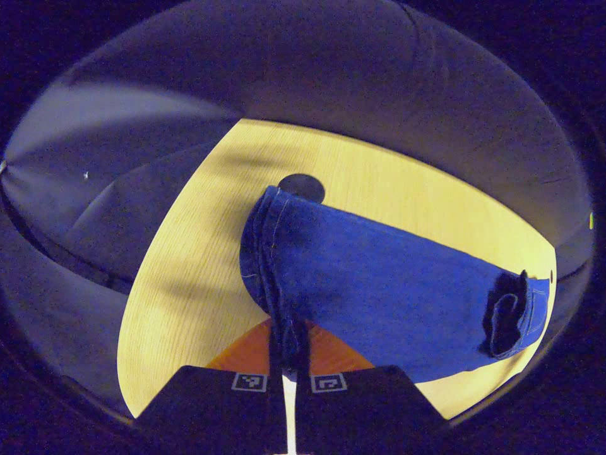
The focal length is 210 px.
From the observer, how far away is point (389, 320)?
0.527ft

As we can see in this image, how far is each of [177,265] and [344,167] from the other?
251mm

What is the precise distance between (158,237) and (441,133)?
39.0 cm

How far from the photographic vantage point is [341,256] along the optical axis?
19.3 centimetres

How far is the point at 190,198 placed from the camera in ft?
0.729

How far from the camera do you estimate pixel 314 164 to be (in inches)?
10.31

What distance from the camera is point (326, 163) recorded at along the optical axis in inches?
10.41

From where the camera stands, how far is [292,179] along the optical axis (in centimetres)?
24.6

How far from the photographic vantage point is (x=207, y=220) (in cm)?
21.0

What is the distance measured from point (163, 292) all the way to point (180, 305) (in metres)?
0.028

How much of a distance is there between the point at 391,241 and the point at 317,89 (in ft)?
0.722

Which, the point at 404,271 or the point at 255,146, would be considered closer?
the point at 404,271

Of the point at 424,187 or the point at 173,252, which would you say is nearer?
the point at 173,252

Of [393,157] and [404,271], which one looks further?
[393,157]

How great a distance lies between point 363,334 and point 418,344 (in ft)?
0.222

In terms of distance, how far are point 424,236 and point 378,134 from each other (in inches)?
6.82

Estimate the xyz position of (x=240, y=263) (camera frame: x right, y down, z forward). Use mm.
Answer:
(-60, 39, 186)

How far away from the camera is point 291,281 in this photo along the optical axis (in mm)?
176

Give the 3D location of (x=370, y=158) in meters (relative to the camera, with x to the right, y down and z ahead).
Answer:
(0.103, -0.117, 0.277)

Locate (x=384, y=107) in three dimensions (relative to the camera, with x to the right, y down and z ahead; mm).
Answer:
(102, -167, 192)

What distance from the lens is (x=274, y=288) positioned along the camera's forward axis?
0.553 feet
